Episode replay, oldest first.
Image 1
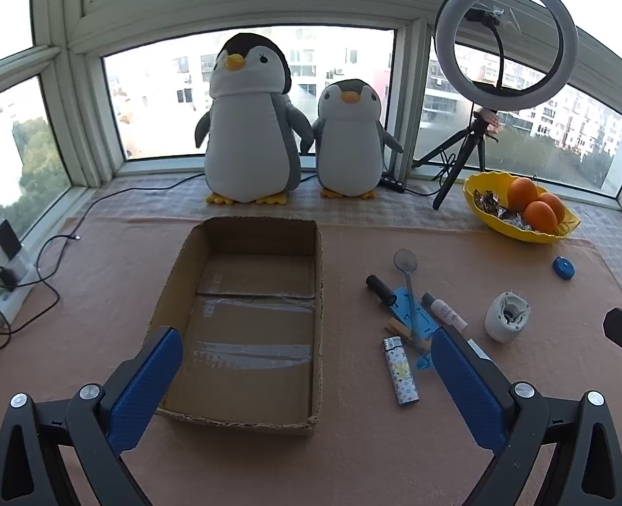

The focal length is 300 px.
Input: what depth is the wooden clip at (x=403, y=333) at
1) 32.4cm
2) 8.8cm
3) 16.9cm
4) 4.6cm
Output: 1) 32.4cm
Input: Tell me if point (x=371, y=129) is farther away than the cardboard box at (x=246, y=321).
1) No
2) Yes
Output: 2) Yes
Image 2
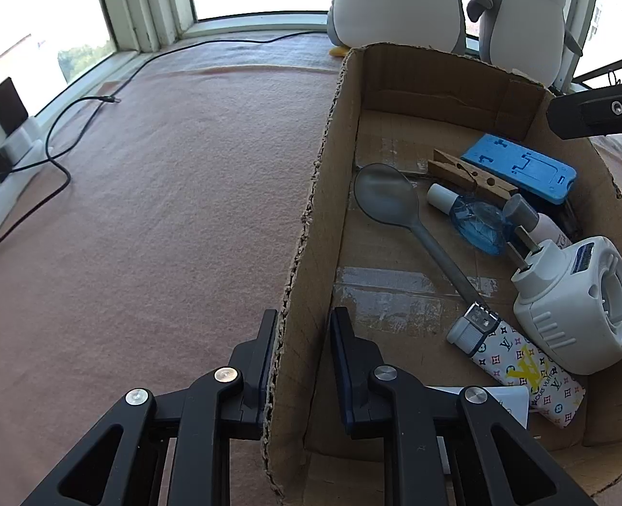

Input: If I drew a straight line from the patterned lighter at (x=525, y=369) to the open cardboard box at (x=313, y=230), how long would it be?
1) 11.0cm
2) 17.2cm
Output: 1) 11.0cm
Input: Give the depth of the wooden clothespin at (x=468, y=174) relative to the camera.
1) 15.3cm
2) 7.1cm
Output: 1) 15.3cm
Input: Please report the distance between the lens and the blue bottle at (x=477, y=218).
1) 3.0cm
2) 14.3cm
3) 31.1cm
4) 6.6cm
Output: 2) 14.3cm
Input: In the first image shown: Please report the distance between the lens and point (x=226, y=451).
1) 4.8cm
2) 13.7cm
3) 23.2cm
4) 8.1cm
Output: 3) 23.2cm
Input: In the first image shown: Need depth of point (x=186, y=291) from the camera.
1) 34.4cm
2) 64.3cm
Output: 1) 34.4cm
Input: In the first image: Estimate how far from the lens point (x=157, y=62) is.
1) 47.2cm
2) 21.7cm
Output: 1) 47.2cm
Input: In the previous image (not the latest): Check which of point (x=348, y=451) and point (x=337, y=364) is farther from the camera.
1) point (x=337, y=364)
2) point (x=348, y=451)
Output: 1) point (x=337, y=364)
